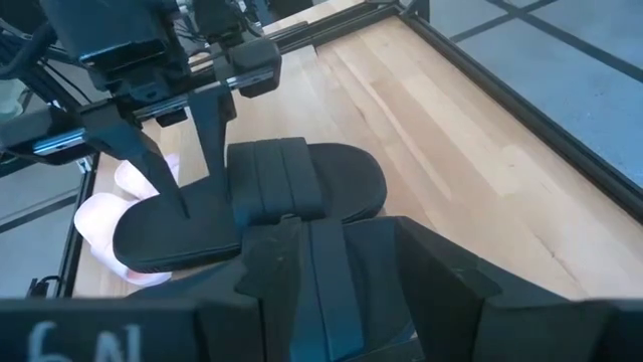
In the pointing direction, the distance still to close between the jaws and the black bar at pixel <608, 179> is two hundred seventy-two millimetres.
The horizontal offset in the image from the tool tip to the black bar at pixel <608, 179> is three hundred thirty-seven millimetres to the right.
